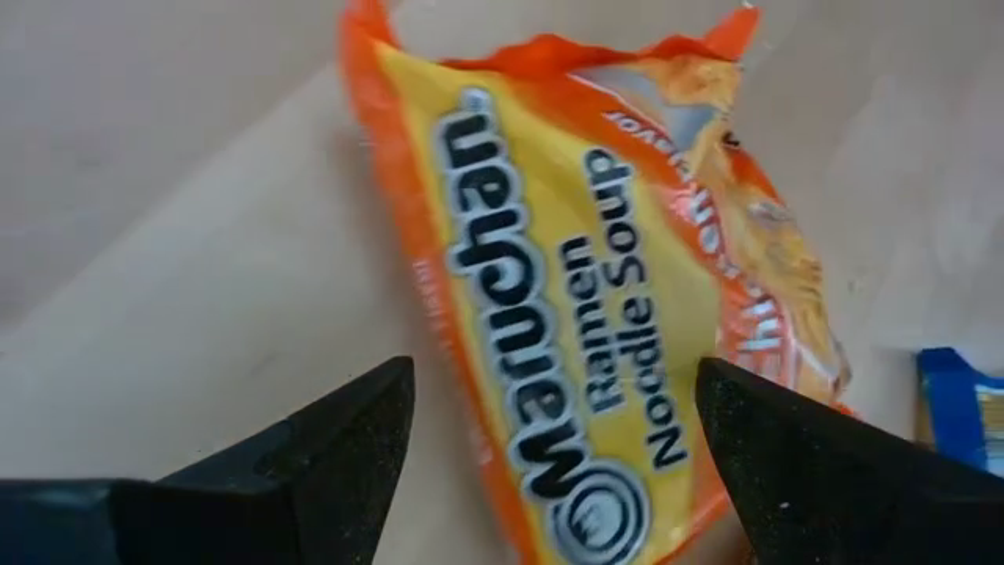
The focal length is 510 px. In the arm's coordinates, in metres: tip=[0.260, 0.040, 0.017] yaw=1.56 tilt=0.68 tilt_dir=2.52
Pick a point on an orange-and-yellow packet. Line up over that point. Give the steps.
Orange-and-yellow packet: at (615, 264)
Going straight down, the gripper lands at: (553, 376)
Error right in the image ≈ 0.010 m
Error up in the image ≈ 0.023 m
Image right, in the arm's axes = (cos(yaw), sin(yaw)) = (cos(1.56), sin(1.56)) = (0.011, 1.000)
Image up, in the arm's axes = (-sin(yaw), cos(yaw)) = (-1.000, 0.011)
Move = error right * image right + error up * image up = 0.010 * (0.011, 1.000) + 0.023 * (-1.000, 0.011) = (-0.023, 0.010) m
Target = tip + move = (0.260, 0.040) + (-0.023, 0.010) = (0.237, 0.050) m
Length of the move = sqrt((-0.023)^2 + 0.010^2) = 0.025 m
Lined up before the move (within 0.02 m)? 0.025 >= 0.02, so no
